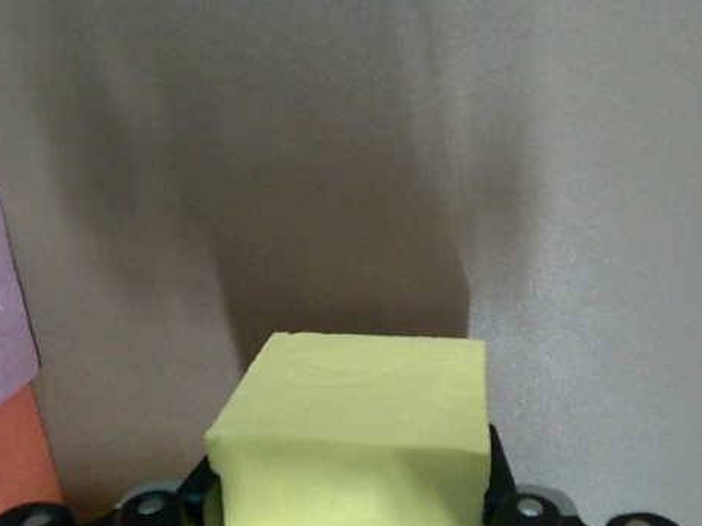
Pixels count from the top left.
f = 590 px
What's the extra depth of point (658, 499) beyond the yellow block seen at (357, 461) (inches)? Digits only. 3.1
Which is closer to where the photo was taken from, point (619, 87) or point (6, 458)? point (619, 87)
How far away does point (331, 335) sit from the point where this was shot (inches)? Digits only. 6.3
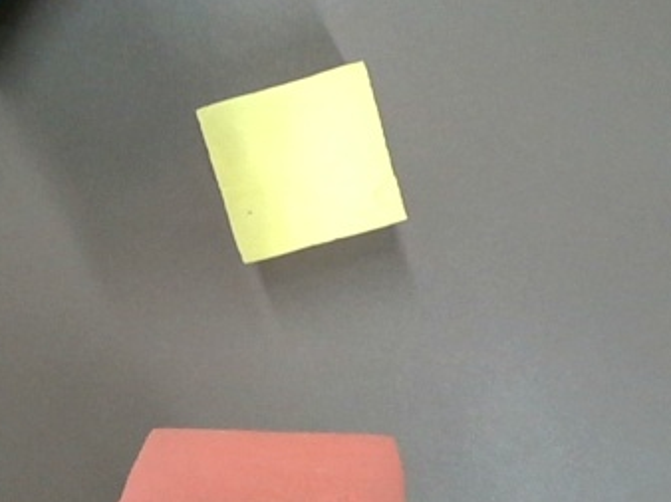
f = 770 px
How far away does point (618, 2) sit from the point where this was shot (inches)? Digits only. 13.3
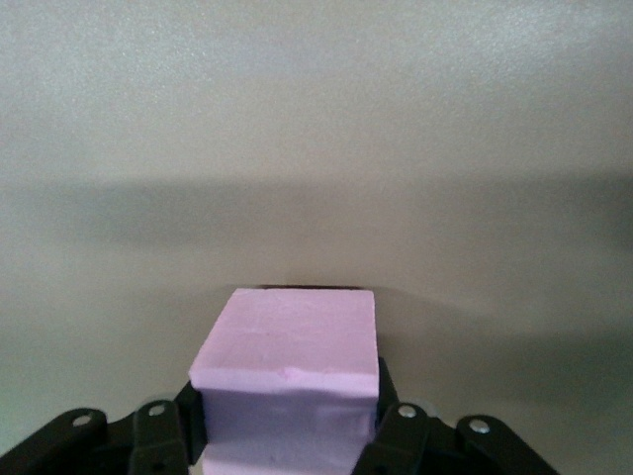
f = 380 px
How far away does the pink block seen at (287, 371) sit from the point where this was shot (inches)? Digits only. 4.7
